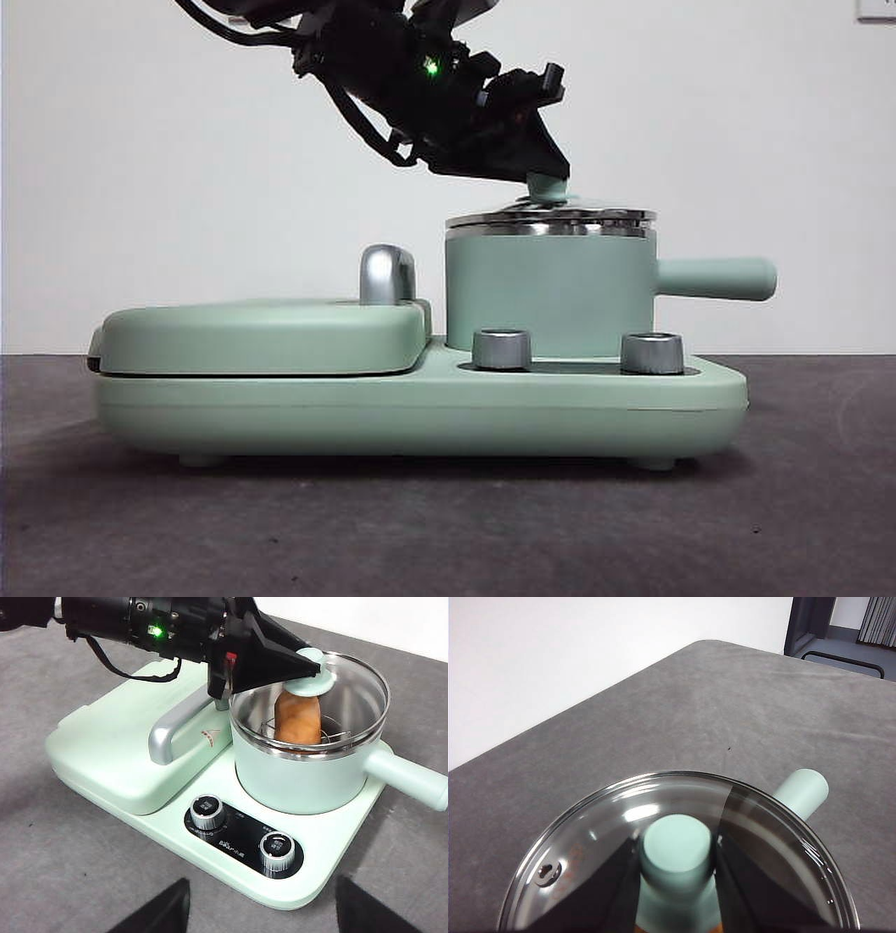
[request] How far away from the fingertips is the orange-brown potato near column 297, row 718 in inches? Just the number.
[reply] 10.8
